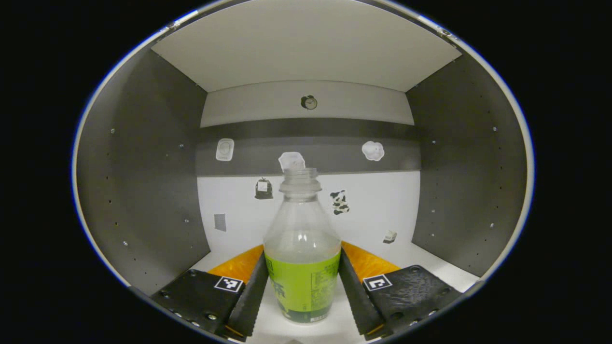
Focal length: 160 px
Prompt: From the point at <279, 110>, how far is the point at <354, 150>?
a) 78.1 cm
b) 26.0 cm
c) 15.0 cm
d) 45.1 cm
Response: c

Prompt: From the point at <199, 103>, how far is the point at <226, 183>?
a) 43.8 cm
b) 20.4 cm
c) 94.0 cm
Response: b

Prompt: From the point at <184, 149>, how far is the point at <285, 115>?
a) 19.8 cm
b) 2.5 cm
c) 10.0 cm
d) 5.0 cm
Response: a

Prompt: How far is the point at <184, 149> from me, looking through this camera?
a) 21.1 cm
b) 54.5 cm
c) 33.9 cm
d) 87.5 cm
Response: a

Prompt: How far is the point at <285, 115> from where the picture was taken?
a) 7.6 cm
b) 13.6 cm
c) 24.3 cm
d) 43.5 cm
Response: c

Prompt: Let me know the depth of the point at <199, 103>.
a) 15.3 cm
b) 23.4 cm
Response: b

